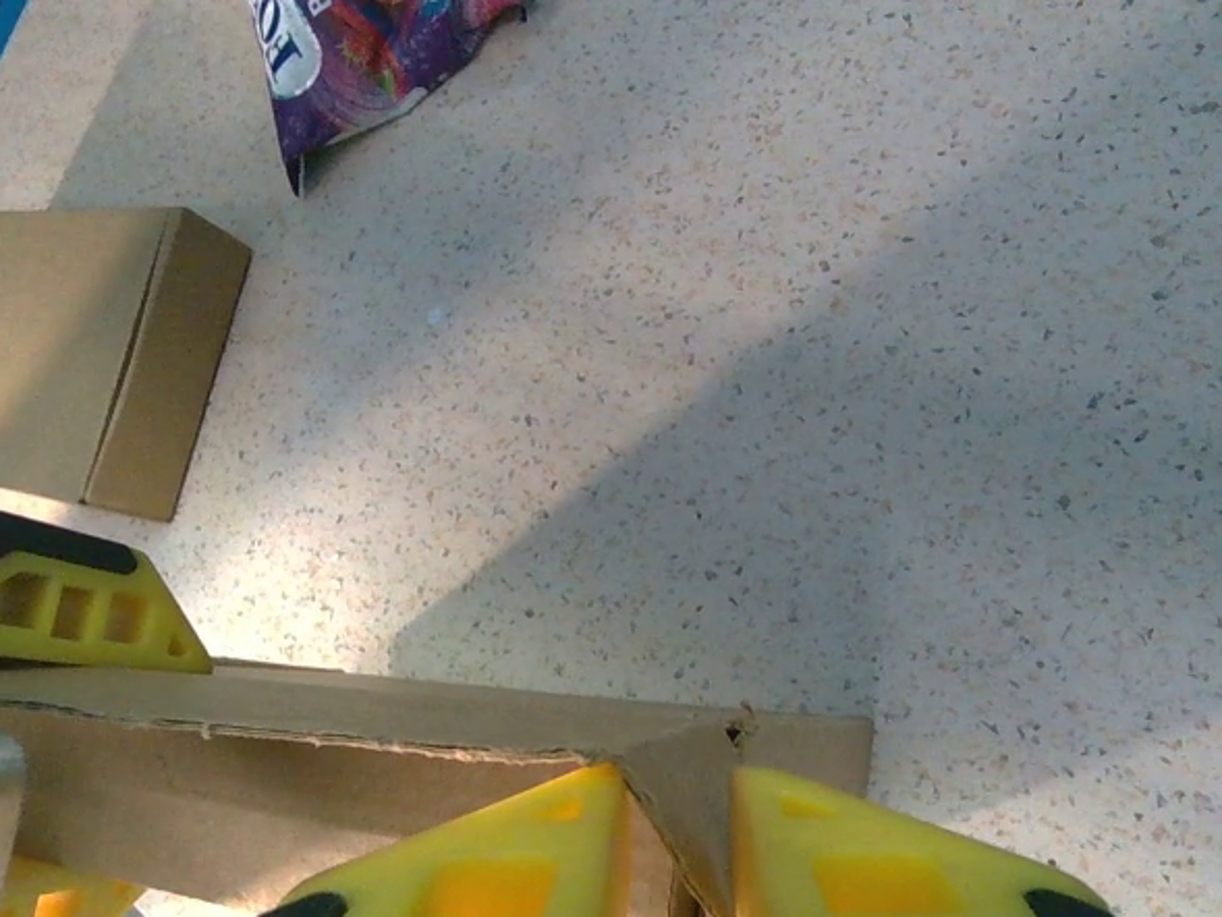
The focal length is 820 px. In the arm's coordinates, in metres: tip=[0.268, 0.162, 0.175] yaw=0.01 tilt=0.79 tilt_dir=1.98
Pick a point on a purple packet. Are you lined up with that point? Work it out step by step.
Purple packet: pixel (353, 63)
Spot straight below the gripper: (876, 754)
Error right in the image ≈ -0.206 m
Error up in the image ≈ 0.297 m
Image right, in the arm's axes = (cos(yaw), sin(yaw)) = (cos(0.01), sin(0.01)) = (1.000, 0.010)
Image up, in the arm's axes = (-sin(yaw), cos(yaw)) = (-0.010, 1.000)
Move = error right * image right + error up * image up = -0.206 * (1.000, 0.010) + 0.297 * (-0.010, 1.000) = (-0.209, 0.295) m
New position = tip + move = (0.268, 0.162) + (-0.209, 0.295) = (0.059, 0.457) m
Length of the move = sqrt((-0.209)^2 + 0.295^2) = 0.362 m
Lined up (within 0.02 m)? 0.362 >= 0.02, so no
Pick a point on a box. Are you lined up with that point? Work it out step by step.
Box: pixel (117, 299)
Spot straight below the gripper: (876, 754)
Error right in the image ≈ -0.320 m
Error up in the image ≈ 0.197 m
Image right, in the arm's axes = (cos(yaw), sin(yaw)) = (cos(0.01), sin(0.01)) = (1.000, 0.010)
Image up, in the arm's axes = (-sin(yaw), cos(yaw)) = (-0.010, 1.000)
Move = error right * image right + error up * image up = -0.320 * (1.000, 0.010) + 0.197 * (-0.010, 1.000) = (-0.322, 0.194) m
New position = tip + move = (0.268, 0.162) + (-0.322, 0.194) = (-0.054, 0.356) m
Length of the move = sqrt((-0.322)^2 + 0.194^2) = 0.376 m
Lined up (within 0.02 m)? 0.376 >= 0.02, so no
